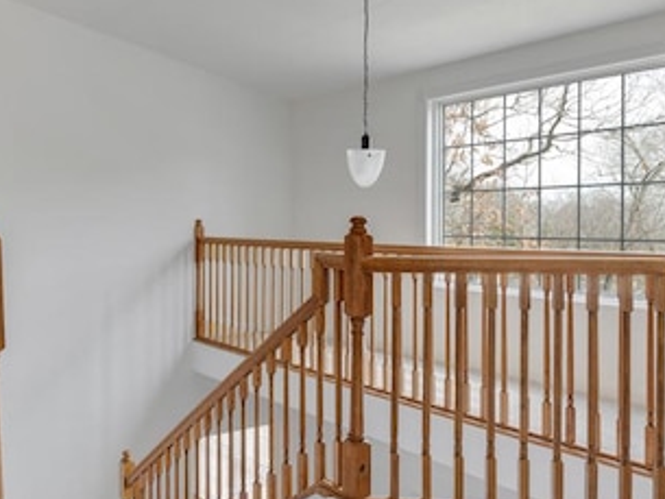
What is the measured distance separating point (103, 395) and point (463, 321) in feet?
12.8

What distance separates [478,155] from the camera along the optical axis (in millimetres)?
5543

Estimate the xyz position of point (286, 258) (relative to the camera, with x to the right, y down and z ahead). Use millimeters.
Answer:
(-393, 72, 5881)

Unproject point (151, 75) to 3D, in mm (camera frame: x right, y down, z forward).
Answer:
(-1549, -1486, 5981)

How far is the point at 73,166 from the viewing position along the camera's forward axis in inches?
214

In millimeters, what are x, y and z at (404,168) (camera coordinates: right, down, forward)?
(540, -637, 5867)

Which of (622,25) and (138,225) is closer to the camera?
(622,25)

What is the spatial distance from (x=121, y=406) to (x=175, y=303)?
0.99 m

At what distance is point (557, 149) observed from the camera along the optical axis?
509cm

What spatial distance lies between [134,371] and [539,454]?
11.3 ft

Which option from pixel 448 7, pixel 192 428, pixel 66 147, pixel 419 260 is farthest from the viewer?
pixel 66 147

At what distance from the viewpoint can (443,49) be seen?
525 cm

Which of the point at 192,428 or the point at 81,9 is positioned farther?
the point at 81,9

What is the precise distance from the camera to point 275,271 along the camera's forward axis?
18.6 ft

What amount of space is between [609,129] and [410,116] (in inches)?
60.1

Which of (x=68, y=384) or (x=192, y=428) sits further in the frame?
(x=68, y=384)

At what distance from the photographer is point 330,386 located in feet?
16.8

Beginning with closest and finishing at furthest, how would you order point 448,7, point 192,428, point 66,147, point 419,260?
point 419,260 → point 192,428 → point 448,7 → point 66,147

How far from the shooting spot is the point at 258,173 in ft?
22.2

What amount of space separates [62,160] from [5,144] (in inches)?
18.1

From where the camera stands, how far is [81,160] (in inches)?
217

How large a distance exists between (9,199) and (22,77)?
94cm

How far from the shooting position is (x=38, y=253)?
523 centimetres
